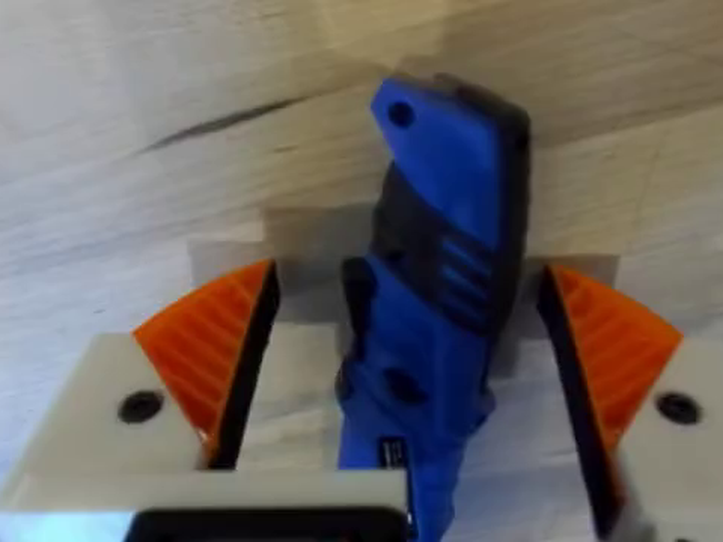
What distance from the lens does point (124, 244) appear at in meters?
0.203

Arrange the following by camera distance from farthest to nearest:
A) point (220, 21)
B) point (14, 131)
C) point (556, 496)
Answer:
point (556, 496), point (14, 131), point (220, 21)

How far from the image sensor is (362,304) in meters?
0.194

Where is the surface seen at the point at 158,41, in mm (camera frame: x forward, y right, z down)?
(167, -60, -68)

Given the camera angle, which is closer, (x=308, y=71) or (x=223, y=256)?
(x=308, y=71)

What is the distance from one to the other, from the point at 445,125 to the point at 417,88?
19 millimetres

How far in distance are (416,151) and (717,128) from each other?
0.319ft

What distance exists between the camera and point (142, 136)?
0.182 m

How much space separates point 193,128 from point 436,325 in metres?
0.100

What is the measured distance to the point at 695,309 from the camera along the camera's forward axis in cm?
20.2

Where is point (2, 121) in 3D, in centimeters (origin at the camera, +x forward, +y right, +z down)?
(18.3, -11.4, -4.8)

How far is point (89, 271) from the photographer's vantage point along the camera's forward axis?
20.9cm

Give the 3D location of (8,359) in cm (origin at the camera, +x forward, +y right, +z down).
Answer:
(23.2, -14.1, 3.5)

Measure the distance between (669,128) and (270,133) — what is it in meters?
0.128

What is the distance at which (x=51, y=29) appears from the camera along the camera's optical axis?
168 mm

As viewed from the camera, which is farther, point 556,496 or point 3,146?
point 556,496

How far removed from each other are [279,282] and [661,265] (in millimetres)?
140

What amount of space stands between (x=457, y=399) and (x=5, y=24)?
7.21 inches

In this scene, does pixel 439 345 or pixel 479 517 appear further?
pixel 479 517

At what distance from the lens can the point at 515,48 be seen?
16.1cm

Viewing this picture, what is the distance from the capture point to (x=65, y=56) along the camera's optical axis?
171mm

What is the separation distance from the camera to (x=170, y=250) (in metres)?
0.203

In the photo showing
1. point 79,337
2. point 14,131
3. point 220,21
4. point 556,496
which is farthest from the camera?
point 556,496
